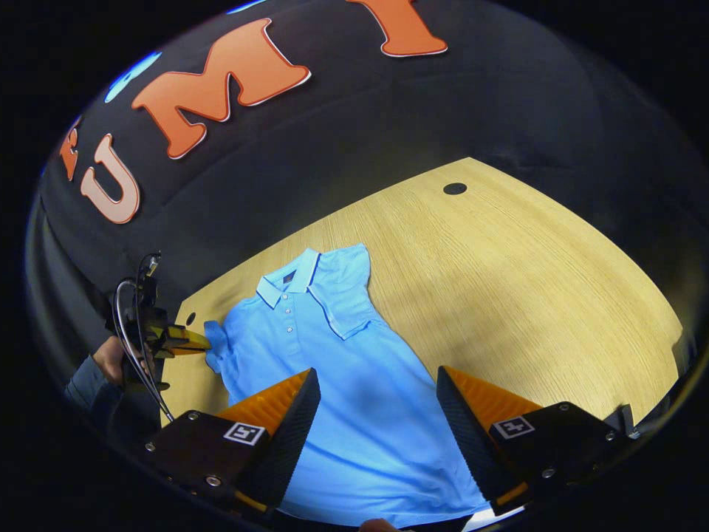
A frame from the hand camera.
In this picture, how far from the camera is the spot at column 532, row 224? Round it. The camera is 31 cm from the spot at column 532, row 224.
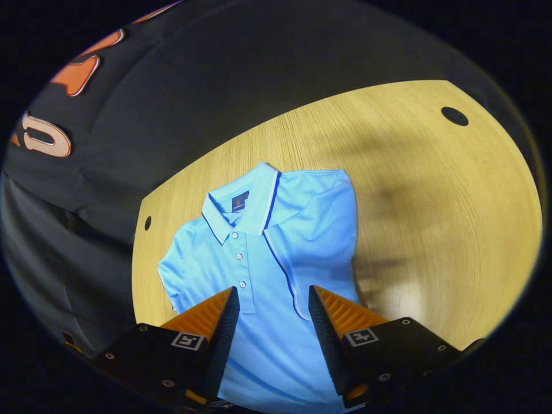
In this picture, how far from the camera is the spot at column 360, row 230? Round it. The camera is 19 cm from the spot at column 360, row 230.
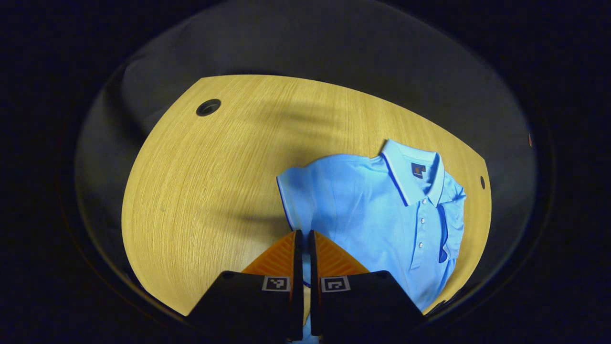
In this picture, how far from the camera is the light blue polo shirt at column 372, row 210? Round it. The camera is 19 cm from the light blue polo shirt at column 372, row 210.
